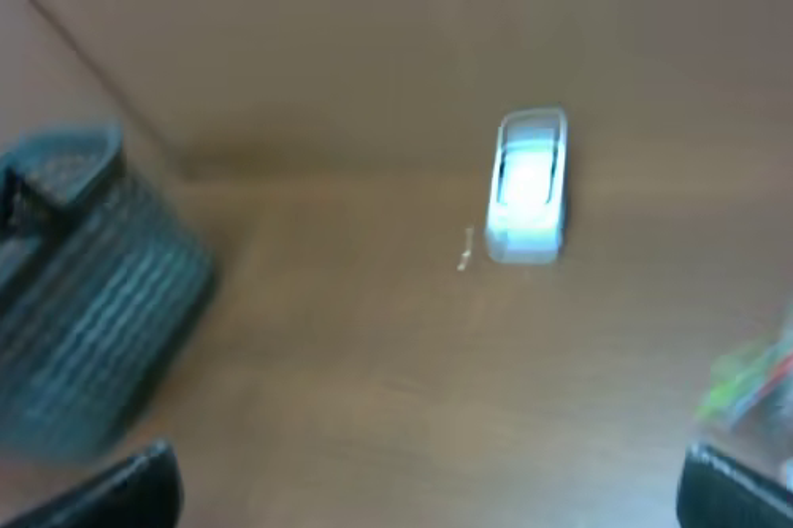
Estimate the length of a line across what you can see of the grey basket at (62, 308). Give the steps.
Actual size ≈ 44.7 cm
Edge pixels: (68, 132), (68, 457)
Size in pixels = 457 − 132 = 325 px
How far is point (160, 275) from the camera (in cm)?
72.6
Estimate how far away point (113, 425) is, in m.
0.705
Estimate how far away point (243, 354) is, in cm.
74.5
